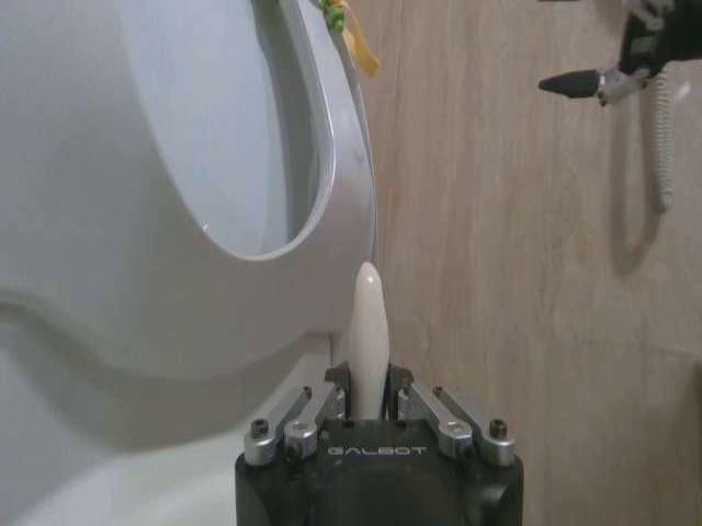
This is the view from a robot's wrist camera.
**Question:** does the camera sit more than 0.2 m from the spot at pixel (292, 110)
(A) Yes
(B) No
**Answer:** (A)

